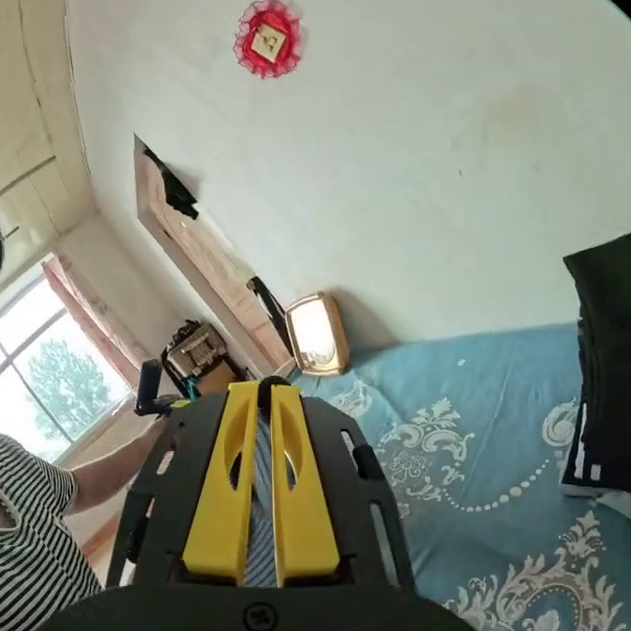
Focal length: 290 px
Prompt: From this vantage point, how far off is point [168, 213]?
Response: approx. 5.9ft

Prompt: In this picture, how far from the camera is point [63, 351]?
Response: approx. 7.9ft

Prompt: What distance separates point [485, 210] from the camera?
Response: approx. 2.0ft

